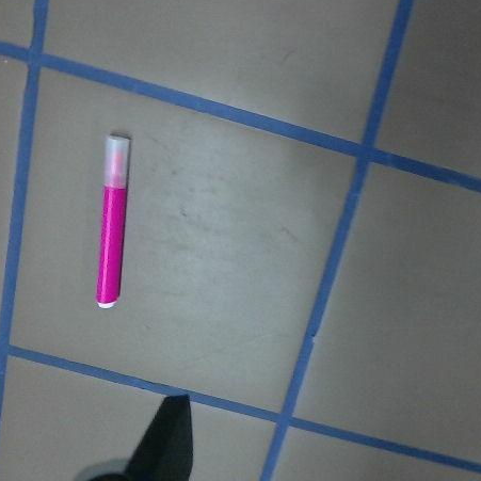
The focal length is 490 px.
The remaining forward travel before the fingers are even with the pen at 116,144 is 0.213 m.
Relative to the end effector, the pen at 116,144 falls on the left.
